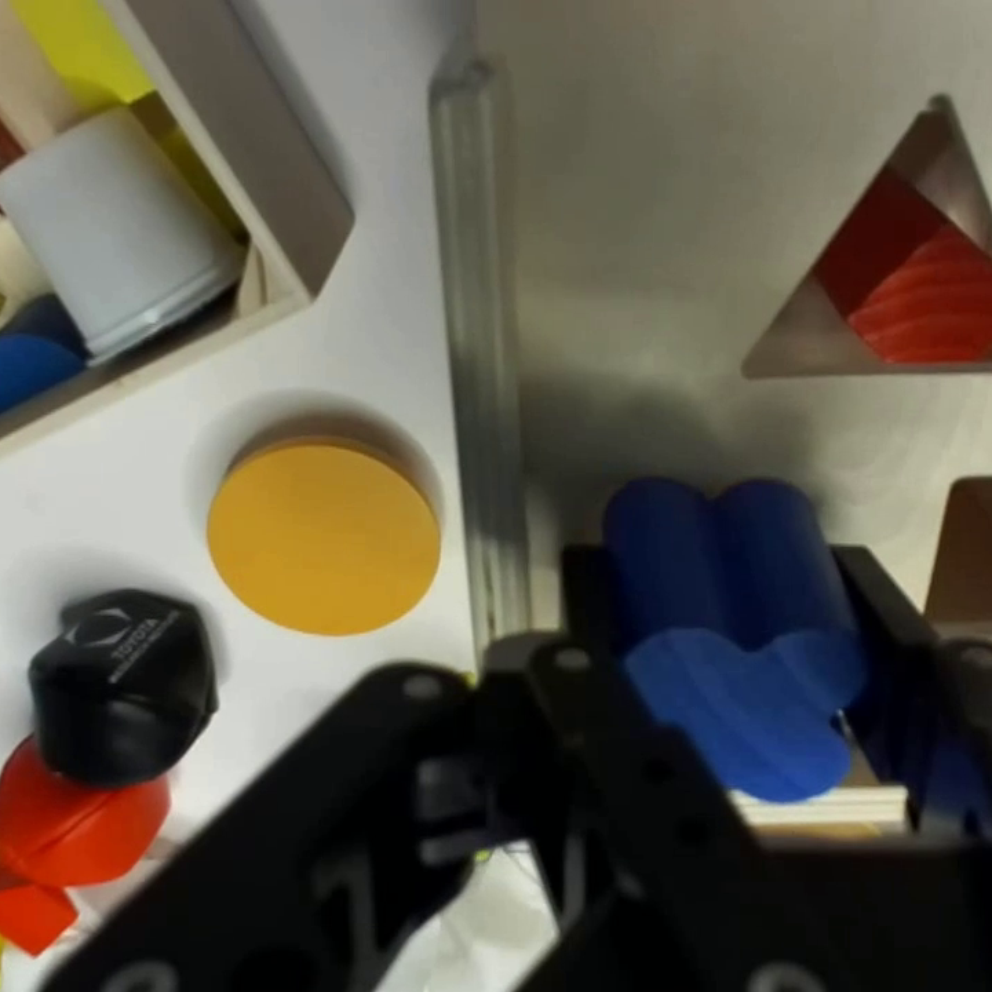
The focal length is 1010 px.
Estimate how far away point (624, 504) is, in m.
0.165
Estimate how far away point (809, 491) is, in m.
0.171
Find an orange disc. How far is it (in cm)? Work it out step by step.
Location: (324, 536)
Edge pixels: (207, 536), (440, 536)
Size in pixels = 440 − 207 = 233 px
True size ≈ 7.0 cm
Distance = focal length × true size ÷ size in pixels = 1010 × 7.0 ÷ 233 = 30.3 cm
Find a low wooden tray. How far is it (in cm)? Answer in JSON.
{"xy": [258, 167], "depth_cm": 22.3}
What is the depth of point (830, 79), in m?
0.135
